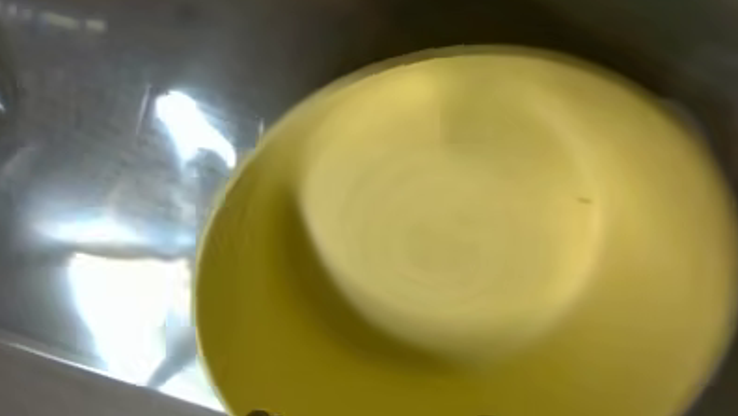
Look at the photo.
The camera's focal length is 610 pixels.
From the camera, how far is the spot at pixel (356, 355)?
The camera is 18.0 cm from the spot at pixel (356, 355).

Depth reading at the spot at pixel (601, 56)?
Its depth is about 16.0 cm.

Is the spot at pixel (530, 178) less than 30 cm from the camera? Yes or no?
Yes.

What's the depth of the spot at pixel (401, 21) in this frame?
I'd estimate 15.6 cm.

